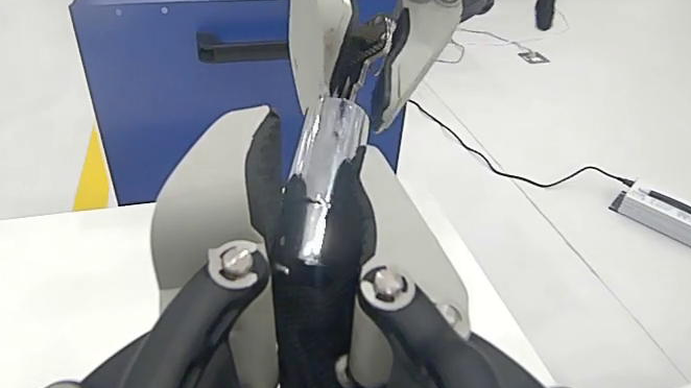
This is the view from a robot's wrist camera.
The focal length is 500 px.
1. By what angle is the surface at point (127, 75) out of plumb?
3°
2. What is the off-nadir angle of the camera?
53°
